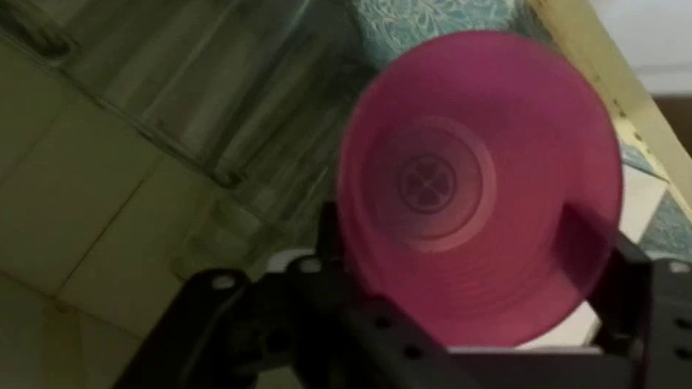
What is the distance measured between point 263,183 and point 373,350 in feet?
1.049

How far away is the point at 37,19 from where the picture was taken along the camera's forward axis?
0.862ft

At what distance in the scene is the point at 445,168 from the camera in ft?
0.578

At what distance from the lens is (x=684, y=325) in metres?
0.093

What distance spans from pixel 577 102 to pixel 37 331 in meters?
0.396

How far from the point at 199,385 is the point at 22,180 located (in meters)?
0.405

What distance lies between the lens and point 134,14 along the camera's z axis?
0.912ft

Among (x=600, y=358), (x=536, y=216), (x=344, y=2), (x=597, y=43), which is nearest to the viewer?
(x=600, y=358)

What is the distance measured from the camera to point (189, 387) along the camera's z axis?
0.283ft

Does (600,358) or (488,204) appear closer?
(600,358)

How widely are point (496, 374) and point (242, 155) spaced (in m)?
0.293

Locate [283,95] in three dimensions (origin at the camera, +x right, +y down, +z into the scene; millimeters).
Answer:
(-44, -70, 373)

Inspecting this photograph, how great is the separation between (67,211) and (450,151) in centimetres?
37.3

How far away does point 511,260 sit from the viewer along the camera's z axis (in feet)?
0.538

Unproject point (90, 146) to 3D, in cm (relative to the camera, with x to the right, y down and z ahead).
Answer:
(-21.0, -4.0, 44.2)

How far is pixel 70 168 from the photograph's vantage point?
0.436m

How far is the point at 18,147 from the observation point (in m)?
0.415

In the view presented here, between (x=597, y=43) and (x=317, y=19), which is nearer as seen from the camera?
(x=597, y=43)

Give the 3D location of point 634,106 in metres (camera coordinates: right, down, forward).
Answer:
(0.142, -0.043, 0.259)

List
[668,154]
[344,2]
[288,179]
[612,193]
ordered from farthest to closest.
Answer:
[288,179] > [344,2] > [668,154] > [612,193]

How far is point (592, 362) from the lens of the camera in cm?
9.4

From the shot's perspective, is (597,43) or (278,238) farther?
(278,238)
